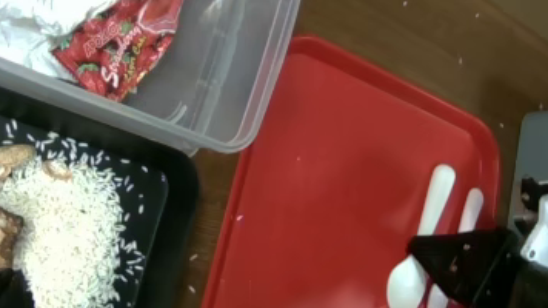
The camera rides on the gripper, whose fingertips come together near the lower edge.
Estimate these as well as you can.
Prompt: Which one is the hand closer to, the spoon at column 407, row 288 or the rice at column 62, row 224?
Response: The rice.

